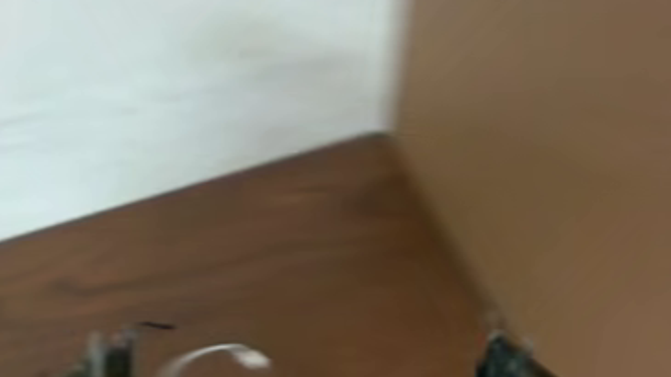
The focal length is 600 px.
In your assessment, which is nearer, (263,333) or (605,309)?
(605,309)

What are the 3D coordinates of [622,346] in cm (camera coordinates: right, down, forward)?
(20.2, 11.2, 43.7)

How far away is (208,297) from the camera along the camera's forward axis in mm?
578

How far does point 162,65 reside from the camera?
51.9 centimetres

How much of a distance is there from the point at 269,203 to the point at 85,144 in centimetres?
20.2

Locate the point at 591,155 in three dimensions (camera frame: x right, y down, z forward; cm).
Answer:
(16.7, -2.2, 40.5)

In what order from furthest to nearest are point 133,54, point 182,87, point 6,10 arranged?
point 182,87 → point 133,54 → point 6,10

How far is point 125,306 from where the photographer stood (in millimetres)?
566

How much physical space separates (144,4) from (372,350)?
362 millimetres

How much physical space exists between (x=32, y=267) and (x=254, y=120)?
0.27m

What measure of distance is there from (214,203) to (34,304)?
206 millimetres

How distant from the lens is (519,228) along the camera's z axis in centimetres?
51.3

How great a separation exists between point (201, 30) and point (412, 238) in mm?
301

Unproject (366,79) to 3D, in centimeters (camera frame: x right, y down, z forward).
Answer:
(3.2, -11.6, 64.5)

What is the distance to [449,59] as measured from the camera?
1.735 ft

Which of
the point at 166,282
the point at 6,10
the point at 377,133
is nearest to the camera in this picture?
the point at 6,10

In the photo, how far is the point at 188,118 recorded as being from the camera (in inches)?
22.81

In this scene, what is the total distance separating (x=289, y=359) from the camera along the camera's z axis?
21.50 inches

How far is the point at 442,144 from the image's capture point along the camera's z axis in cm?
59.1

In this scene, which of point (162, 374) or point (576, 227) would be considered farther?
point (162, 374)

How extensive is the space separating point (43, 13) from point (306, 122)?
0.30m

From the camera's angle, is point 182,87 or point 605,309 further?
point 182,87

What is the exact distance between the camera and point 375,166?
2.277 ft
